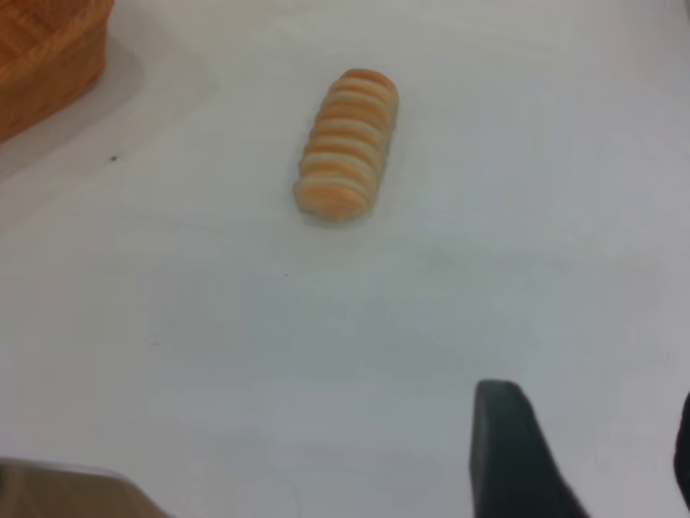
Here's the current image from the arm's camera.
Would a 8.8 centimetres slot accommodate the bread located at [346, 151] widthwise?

Yes

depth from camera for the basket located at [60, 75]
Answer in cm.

48.3 centimetres

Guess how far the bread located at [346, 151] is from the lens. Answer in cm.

48.3 centimetres

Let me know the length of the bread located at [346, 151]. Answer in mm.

127 millimetres

